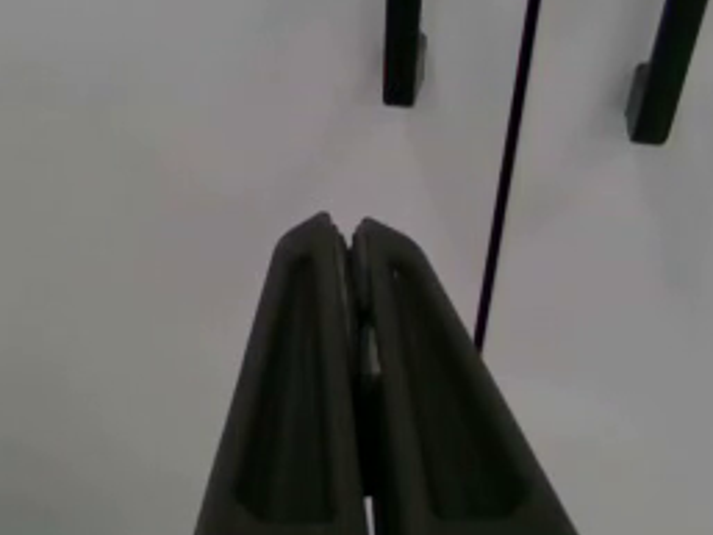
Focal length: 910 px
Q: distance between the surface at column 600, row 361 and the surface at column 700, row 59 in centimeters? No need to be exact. 12
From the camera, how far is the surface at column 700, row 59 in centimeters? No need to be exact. 28
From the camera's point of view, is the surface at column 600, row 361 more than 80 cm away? no
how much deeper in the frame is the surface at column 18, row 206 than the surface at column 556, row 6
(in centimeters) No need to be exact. 9
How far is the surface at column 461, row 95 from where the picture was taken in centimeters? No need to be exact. 30
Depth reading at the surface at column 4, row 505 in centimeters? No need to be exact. 51
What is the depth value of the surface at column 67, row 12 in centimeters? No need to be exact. 31
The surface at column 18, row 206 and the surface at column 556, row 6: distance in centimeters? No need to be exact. 23
